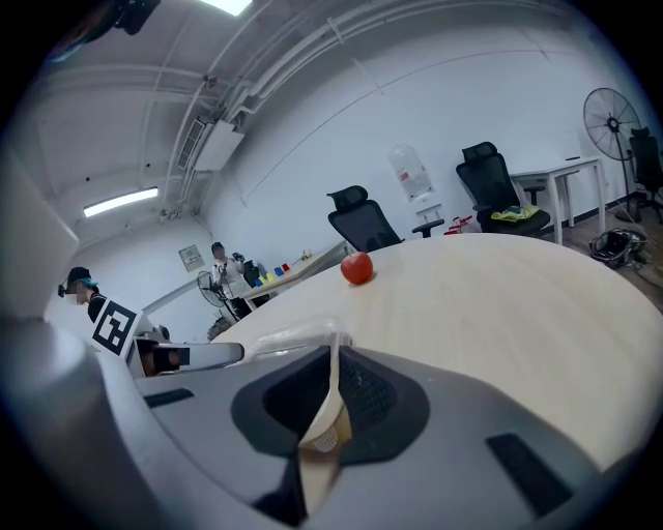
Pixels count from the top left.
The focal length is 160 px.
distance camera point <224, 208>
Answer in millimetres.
about 2807 mm
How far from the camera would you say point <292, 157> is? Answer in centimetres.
about 184.7 cm
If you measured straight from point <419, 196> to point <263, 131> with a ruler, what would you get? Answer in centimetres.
about 239.1 cm
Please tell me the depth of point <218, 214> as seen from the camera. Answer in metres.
about 2.975 m
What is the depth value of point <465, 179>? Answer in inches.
about 43.8 in
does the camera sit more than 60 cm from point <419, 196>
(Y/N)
Y
